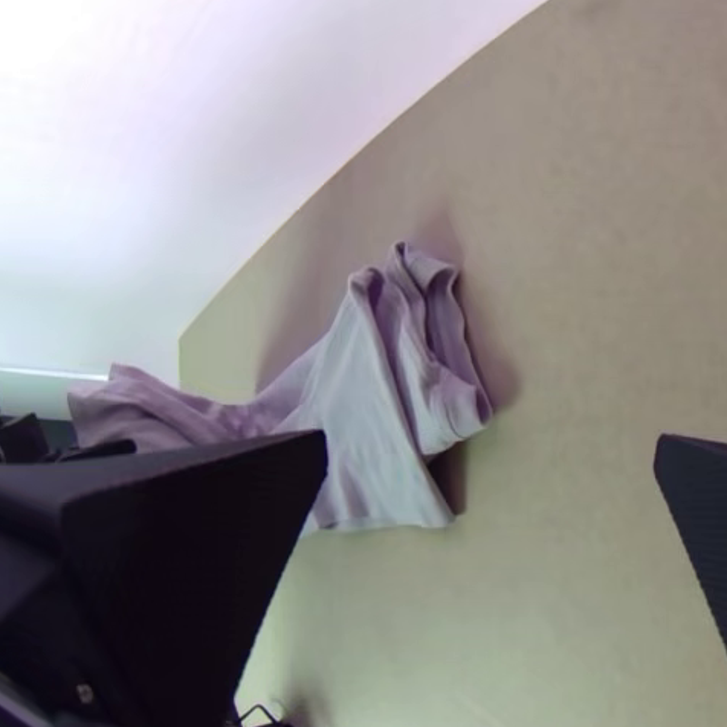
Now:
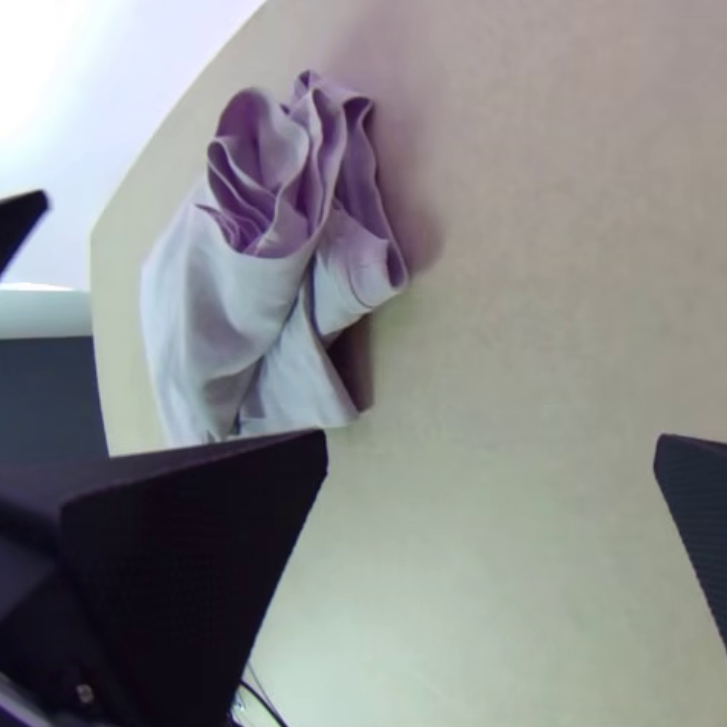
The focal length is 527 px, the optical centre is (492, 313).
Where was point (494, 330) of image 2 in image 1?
[560, 455]
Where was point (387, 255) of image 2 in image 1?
[476, 399]
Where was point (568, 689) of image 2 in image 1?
[617, 725]
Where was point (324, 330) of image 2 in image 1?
[425, 452]
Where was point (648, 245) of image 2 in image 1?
[670, 393]
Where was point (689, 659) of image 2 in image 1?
[709, 694]
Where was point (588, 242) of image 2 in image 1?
[628, 391]
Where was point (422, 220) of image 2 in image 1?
[503, 373]
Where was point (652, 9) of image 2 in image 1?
[671, 207]
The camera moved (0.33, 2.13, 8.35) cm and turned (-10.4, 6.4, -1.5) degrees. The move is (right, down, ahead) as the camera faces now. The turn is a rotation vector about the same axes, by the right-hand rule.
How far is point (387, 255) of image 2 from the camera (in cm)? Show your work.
Same point in image 1: (476, 399)
Lens distortion: small
Corrected for the turn = (476, 399) rotated by (10.4, -6.4, 1.5) degrees = (416, 302)
Disparity in y = 302 - 255 = 47 px
Pixels from centre = 302 - 313 = -11 px
Depth = (focal length * move down - pixels from centre * move ahead) / disparity = (527 * 2.13 - (-11) * 8.35) / 47 = (1122.51 - (-91.85)) / 47 = 1214.36 / 47 = 25.8 cm
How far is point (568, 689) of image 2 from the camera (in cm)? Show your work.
Same point in image 1: (617, 725)
Lens distortion: too large to triangulate
Estimated depth ≈ 21.3 cm
